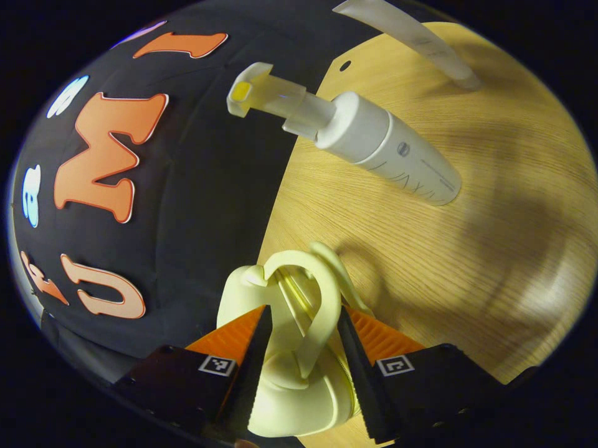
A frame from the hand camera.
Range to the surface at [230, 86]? I'd estimate 35.9 centimetres.
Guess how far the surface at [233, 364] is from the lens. It's about 5.9 centimetres away.
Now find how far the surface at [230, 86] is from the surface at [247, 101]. 47.0 centimetres or so.
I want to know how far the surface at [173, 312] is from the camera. Close to 51.4 centimetres.
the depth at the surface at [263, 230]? The camera is 56.9 centimetres from the surface at [263, 230].
